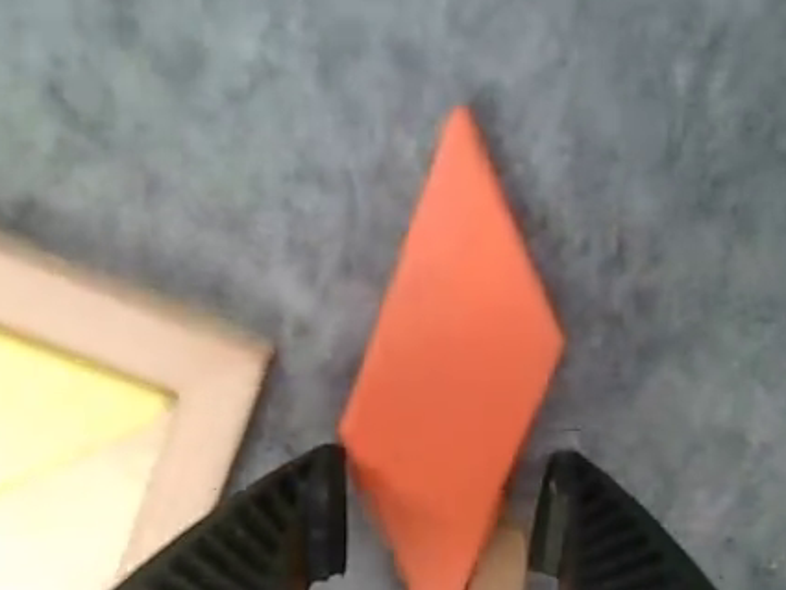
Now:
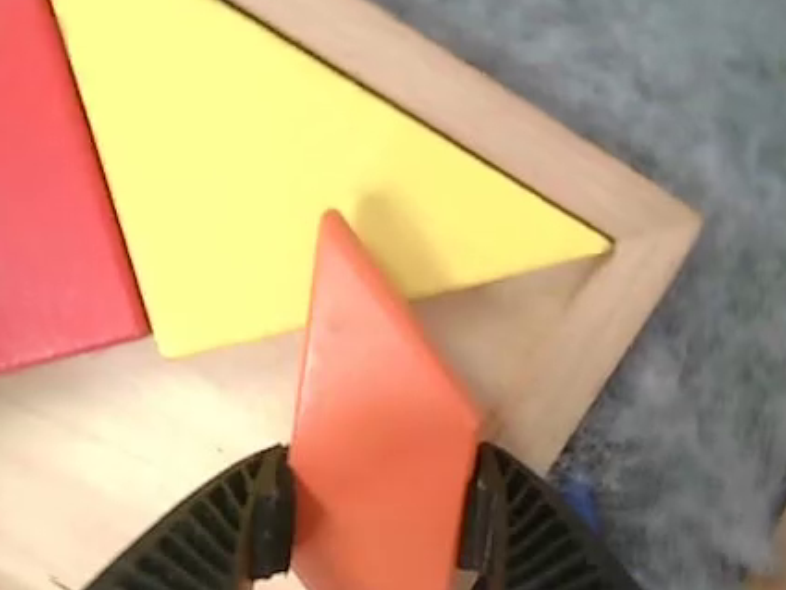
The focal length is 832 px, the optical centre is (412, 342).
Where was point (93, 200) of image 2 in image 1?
out of view
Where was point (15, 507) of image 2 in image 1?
out of view
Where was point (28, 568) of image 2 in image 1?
out of view
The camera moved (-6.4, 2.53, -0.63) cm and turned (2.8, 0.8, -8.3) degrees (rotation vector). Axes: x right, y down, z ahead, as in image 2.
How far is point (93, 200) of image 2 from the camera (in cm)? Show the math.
Match in image 1: out of view, so can't triangulate
Estimated depth ≈ 12.5 cm
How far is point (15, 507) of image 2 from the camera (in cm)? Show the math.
Match in image 1: out of view, so can't triangulate
Estimated depth ≈ 13.8 cm
